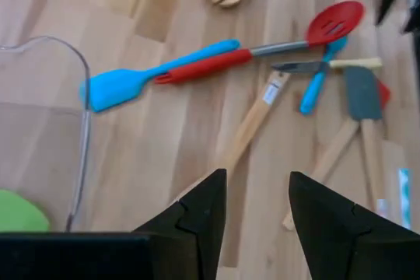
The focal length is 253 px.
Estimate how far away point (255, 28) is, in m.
0.380
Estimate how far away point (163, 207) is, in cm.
27.0
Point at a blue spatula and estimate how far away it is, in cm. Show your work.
Location: (153, 72)
Edge pixels: (89, 97), (238, 41)
Size in pixels = √((238 − 89)² + (97 − 41)²) = 159 px
Actual size ≈ 20.2 cm
Distance from the camera = focal length × actual size / size in pixels = 253 × 20.2 / 159 = 32.1 cm
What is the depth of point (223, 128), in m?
0.319
